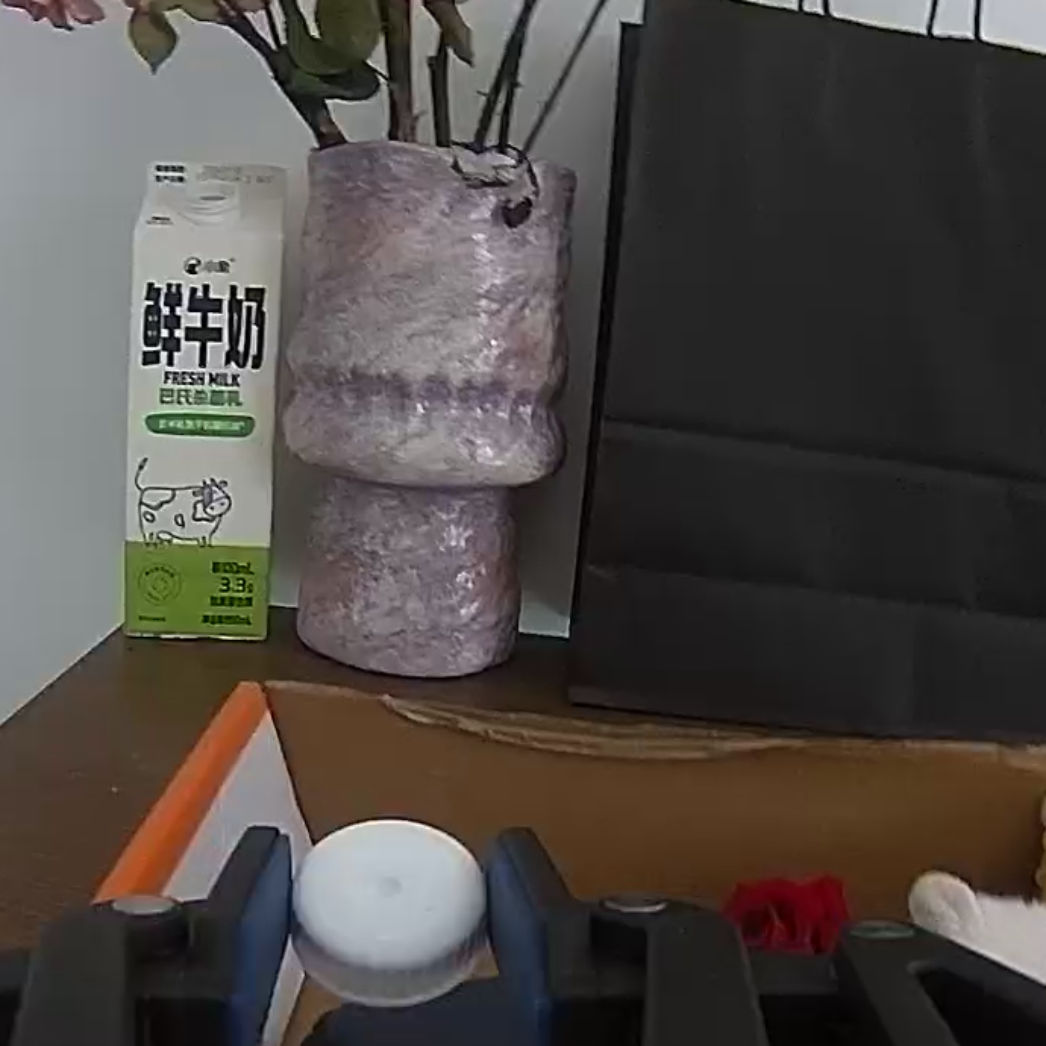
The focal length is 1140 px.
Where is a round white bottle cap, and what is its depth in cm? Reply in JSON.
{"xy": [388, 911], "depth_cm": 13.2}
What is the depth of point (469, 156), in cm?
46.4
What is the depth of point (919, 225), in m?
0.455
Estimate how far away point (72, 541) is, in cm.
67.7
